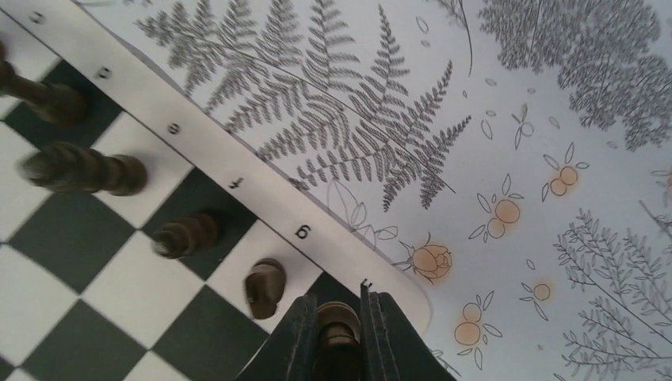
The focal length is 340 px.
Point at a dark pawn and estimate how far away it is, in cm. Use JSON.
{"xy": [188, 236], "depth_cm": 11.6}
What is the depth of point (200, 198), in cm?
15.1
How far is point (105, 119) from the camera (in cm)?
14.7
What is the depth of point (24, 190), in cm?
14.3
